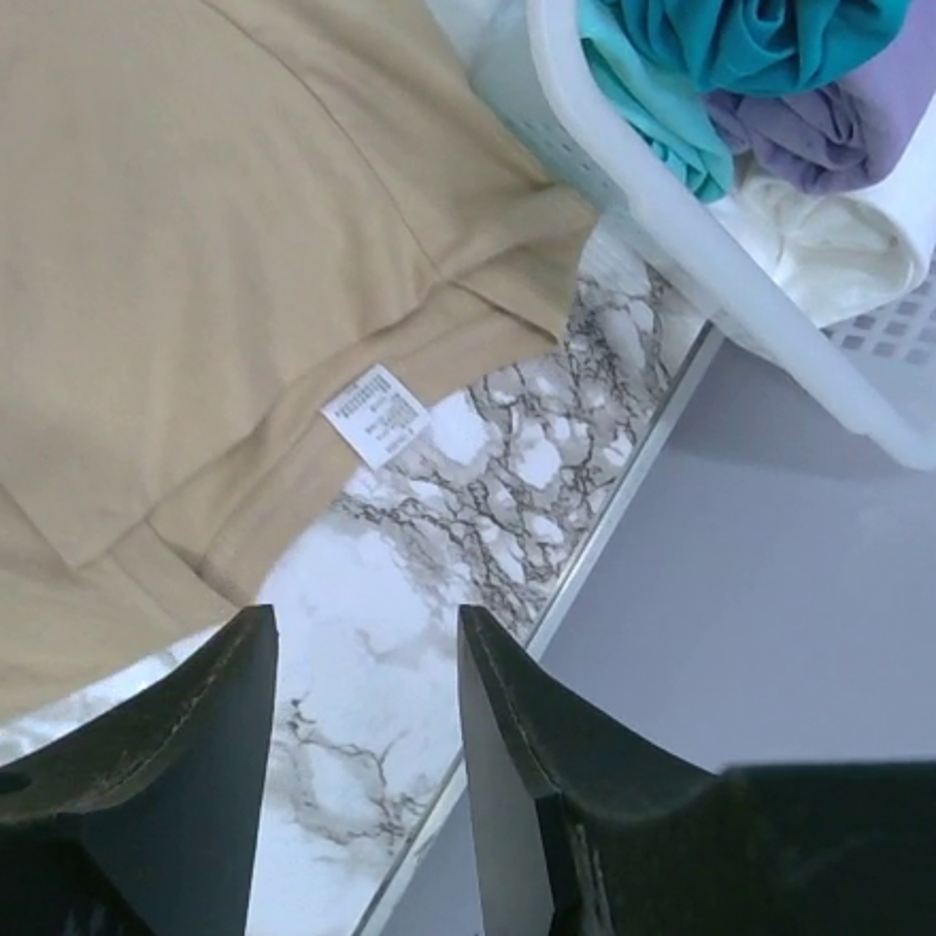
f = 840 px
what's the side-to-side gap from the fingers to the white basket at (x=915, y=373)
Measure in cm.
right by 22.4 cm
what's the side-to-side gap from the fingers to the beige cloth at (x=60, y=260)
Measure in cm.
left by 10.1 cm
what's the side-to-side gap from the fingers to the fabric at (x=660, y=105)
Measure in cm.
right by 9.4 cm
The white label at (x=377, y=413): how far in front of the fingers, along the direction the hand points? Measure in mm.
around 160 mm
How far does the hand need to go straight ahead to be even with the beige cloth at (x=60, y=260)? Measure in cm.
around 15.4 cm
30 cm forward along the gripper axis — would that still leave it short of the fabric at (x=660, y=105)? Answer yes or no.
no
